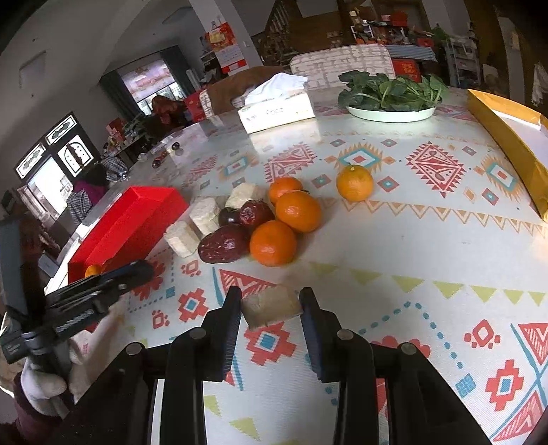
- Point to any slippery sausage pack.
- no slippery sausage pack visible
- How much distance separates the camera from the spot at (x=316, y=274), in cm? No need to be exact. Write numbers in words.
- fifteen centimetres
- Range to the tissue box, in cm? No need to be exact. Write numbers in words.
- thirty-seven centimetres
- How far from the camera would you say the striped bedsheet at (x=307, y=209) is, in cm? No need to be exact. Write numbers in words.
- no striped bedsheet visible
